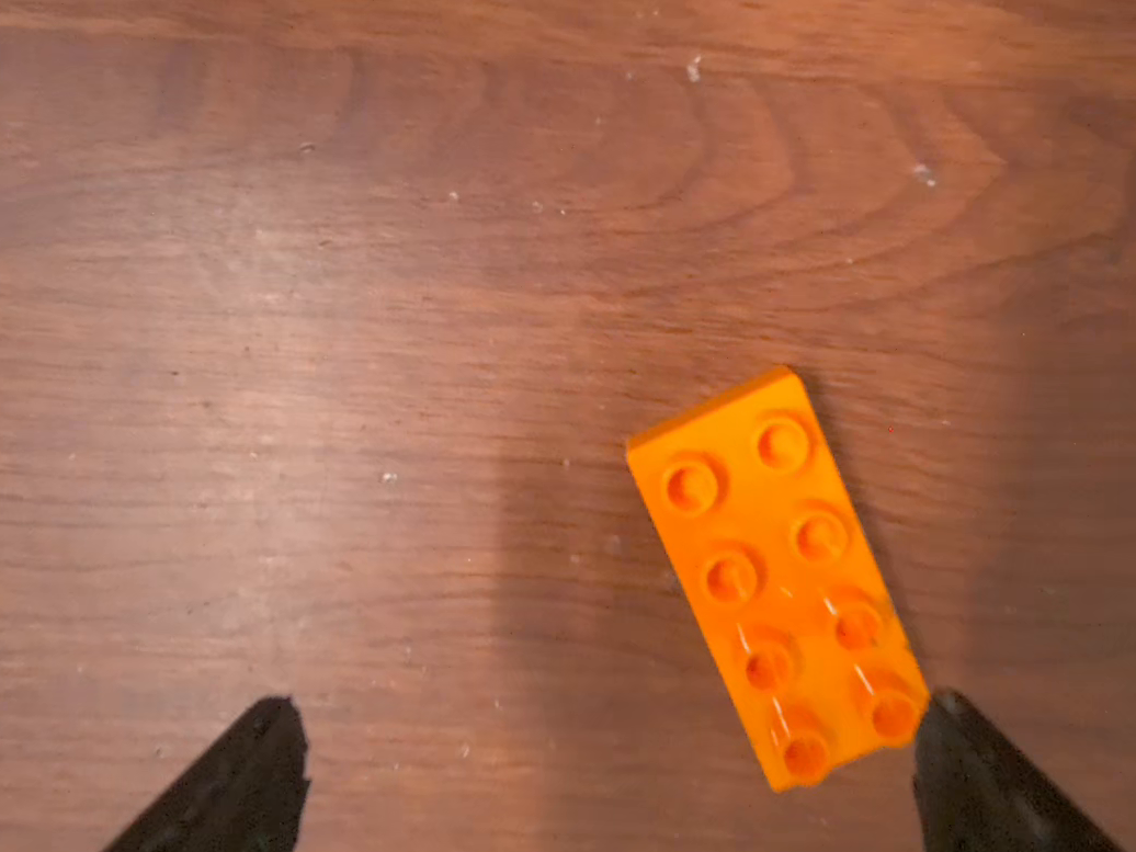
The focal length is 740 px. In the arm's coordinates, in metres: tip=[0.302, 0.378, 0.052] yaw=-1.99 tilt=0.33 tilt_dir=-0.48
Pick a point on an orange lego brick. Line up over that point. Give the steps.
Orange lego brick: pixel (739, 481)
Where the gripper would land: (612, 576)
Offset right in the picture ≈ 0.022 m
Offset up in the picture ≈ 0.021 m
Picture right, in the arm's axes = (cos(yaw), sin(yaw)) = (cos(-1.99), sin(-1.99)) = (-0.407, -0.913)
Picture up, in the arm's axes = (-sin(yaw), cos(yaw)) = (0.913, -0.407)
Move = offset right × picture right + offset up × picture up = 0.022 × (-0.407, -0.913) + 0.021 × (0.913, -0.407) = (0.010, -0.029) m
Target = tip + move = (0.302, 0.378) + (0.010, -0.029) = (0.312, 0.349) m
Length of the move = √(0.010² + (-0.029)²) = 0.031 m
Lined up before the move (within 0.02 m)? 0.031 ≥ 0.02, so no
